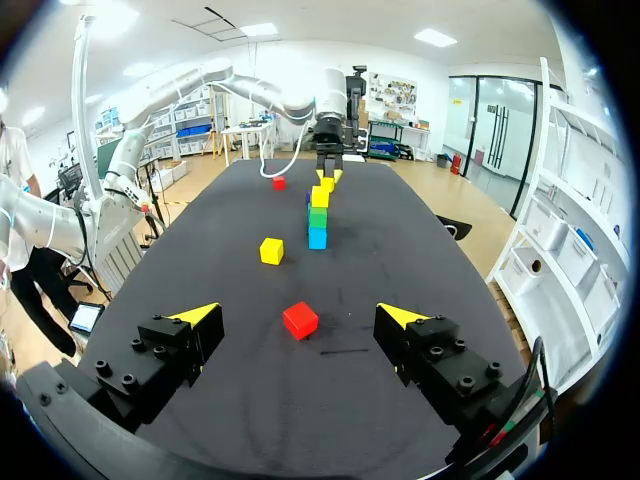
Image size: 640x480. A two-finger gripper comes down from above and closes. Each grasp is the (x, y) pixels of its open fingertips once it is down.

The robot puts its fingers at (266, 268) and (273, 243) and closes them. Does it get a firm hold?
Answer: Yes

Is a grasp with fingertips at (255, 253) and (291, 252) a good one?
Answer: Yes

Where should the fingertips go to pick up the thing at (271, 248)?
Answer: [[258, 252], [287, 258]]

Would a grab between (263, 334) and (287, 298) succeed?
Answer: No

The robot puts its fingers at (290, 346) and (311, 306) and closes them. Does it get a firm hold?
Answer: Yes

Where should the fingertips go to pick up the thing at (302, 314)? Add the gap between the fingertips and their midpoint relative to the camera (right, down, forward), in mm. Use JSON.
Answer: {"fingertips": [[277, 319], [323, 330]], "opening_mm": 59, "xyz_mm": [-7, 115, 244]}

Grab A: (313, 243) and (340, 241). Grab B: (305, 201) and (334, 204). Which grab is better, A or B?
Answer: B

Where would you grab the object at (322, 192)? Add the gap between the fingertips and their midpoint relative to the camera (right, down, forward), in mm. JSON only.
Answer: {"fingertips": [[300, 206], [337, 209]], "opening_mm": 67, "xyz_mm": [24, -45, 384]}

